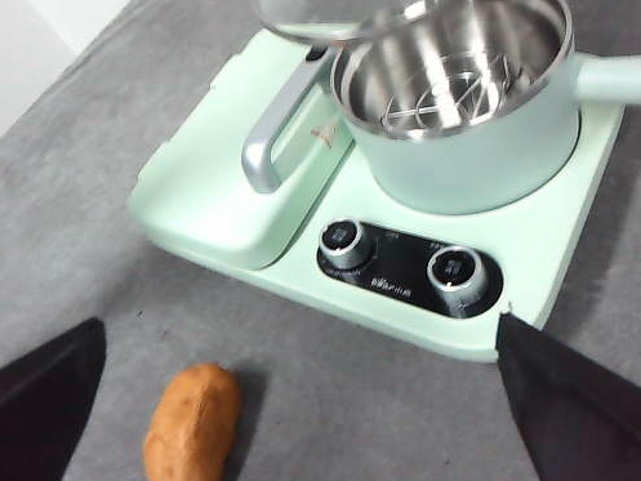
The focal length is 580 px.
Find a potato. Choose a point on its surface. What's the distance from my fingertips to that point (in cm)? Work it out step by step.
Where the fingertips would meet: at (305, 335), depth ≈ 12.3 cm
Potato: at (188, 442), depth ≈ 39.1 cm
Ahead = object depth - fingertip depth = 39.1 - 12.3 = 26.8 cm
Right of the fingertips ≈ -7.6 cm
Down from the fingertips ≈ 13.6 cm
Total distance = sqrt(ahead^2 + right^2 + down^2) = sqrt(26.8^2 + (-7.6)^2 + 13.6^2) = 31.0 cm
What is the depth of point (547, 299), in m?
0.34
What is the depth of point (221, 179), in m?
0.47
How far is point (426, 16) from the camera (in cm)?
36.5
